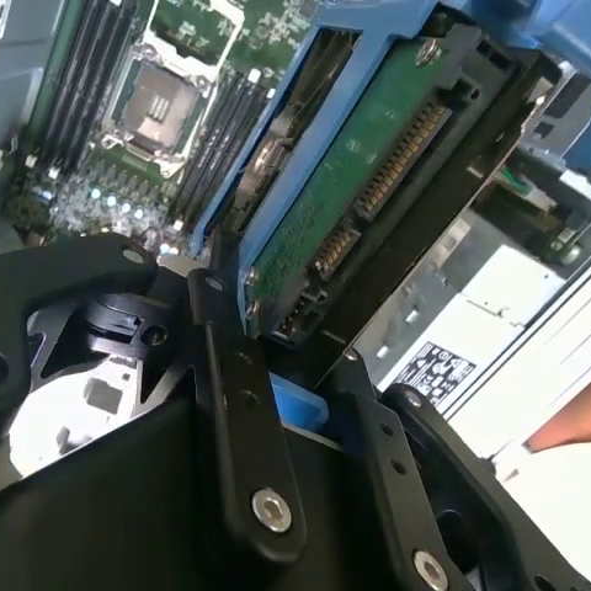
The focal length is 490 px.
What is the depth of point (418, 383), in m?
0.382
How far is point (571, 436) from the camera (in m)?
0.816
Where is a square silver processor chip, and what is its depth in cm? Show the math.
Location: (161, 104)
Edges: (144, 148), (172, 73)
Apparent span = sqrt((172 - 144)^2 + (148 - 73)^2) = 80 px
Actual span: about 6.6 cm
Depth = focal length * actual span / apparent span = 490 * 6.6 / 80 = 40.4 cm
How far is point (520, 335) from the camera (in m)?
0.362
